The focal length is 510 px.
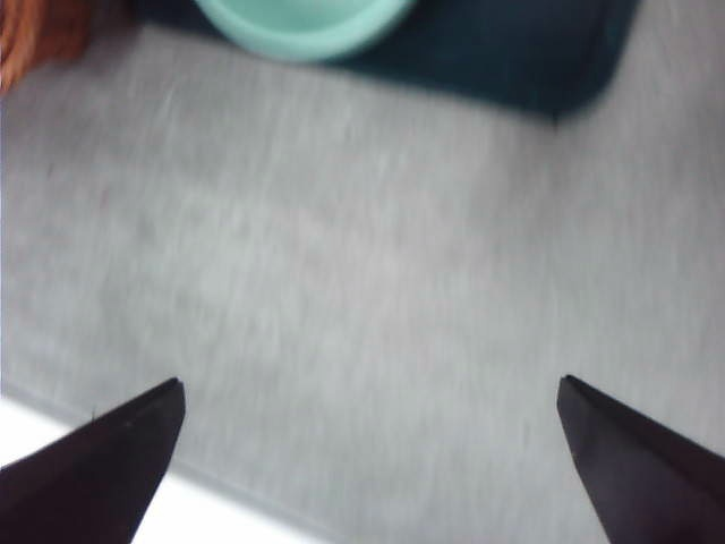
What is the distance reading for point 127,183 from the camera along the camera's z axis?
31.1cm

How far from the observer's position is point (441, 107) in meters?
0.26

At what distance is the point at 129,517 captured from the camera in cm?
10.1

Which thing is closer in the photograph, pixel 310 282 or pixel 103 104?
pixel 310 282

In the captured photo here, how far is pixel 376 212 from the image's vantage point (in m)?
0.27

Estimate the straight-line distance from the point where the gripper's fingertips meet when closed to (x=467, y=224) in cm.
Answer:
15.6

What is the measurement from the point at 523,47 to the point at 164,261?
0.23 metres

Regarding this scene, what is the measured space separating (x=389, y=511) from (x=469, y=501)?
1.84 inches

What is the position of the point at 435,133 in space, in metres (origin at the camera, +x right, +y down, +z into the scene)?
(0.033, -0.070, 0.261)

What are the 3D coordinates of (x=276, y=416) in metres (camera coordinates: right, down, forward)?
(-0.056, 0.087, 0.304)

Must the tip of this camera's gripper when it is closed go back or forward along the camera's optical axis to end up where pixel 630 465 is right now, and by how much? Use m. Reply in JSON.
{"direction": "back", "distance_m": 0.029}

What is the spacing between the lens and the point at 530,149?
25.0cm

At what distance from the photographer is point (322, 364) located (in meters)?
0.29

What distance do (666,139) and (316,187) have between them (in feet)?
0.56

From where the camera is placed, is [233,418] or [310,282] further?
[233,418]

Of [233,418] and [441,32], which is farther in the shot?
[233,418]

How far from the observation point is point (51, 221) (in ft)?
1.08

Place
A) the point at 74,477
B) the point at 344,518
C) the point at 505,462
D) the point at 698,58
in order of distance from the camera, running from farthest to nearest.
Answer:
the point at 344,518 → the point at 505,462 → the point at 698,58 → the point at 74,477

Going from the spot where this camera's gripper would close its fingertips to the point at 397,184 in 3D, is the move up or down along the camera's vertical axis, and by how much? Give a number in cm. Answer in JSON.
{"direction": "up", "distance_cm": 7.5}

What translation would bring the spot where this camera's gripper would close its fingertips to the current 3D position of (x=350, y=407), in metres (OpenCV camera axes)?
(-0.013, 0.048, 0.168)

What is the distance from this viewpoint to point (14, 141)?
0.33m

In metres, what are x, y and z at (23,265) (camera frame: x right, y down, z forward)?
(-0.230, -0.003, 0.339)

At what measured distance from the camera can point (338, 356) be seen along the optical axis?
0.29 m

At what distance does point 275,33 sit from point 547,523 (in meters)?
0.27

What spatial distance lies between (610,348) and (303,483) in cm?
18.9

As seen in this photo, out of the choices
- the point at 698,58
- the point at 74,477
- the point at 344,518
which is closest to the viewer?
the point at 74,477

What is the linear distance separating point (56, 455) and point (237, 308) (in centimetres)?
21.8
